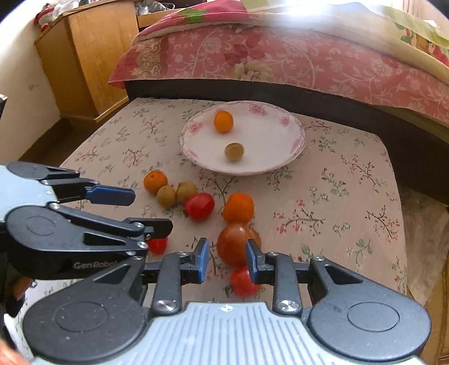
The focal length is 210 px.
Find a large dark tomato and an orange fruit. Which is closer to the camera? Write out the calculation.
Large dark tomato: at (231, 242), depth ≈ 18.3 cm
Orange fruit: at (239, 207), depth ≈ 21.5 cm
Comparison: 18.3 < 21.5
Closer: large dark tomato
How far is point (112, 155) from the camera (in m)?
0.331
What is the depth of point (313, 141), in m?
0.313
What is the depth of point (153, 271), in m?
0.085
